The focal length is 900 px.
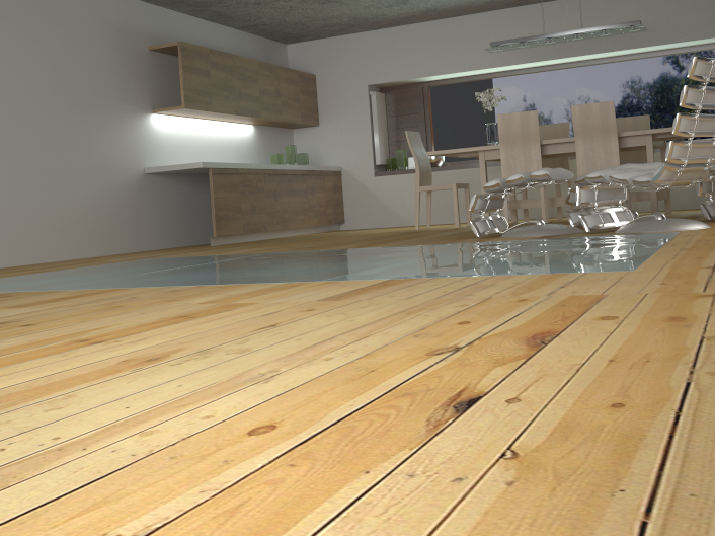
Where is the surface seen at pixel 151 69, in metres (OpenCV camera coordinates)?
(-2.04, -1.96, 8.67)

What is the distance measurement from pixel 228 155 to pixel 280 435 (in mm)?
9127

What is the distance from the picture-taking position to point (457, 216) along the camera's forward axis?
894cm

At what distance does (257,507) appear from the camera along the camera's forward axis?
825 mm

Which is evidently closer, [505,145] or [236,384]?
[236,384]

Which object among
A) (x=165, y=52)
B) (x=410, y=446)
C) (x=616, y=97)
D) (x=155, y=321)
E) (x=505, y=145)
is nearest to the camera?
(x=410, y=446)

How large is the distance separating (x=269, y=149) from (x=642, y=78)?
441 cm

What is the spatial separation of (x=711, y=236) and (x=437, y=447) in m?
3.91

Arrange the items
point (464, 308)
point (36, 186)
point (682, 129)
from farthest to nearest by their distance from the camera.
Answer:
point (36, 186) → point (682, 129) → point (464, 308)

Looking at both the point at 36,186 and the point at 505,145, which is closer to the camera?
the point at 36,186

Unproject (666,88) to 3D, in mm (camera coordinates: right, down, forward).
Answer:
(3468, -2016, 10158)

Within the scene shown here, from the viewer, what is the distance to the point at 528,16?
403 inches

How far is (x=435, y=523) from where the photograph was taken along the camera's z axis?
29.9 inches

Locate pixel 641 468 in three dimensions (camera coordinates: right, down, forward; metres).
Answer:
(0.27, 0.19, 0.87)

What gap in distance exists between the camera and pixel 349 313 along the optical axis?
7.46 ft

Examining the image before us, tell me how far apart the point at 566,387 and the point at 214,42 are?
9.13 metres

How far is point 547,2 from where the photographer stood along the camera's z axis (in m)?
10.1

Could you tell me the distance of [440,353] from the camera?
1.59 meters

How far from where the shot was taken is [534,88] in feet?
35.1

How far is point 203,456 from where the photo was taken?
101 cm

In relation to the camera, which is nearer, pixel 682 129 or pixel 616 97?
pixel 682 129

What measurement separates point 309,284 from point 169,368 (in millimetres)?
1670

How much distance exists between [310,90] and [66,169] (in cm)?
434
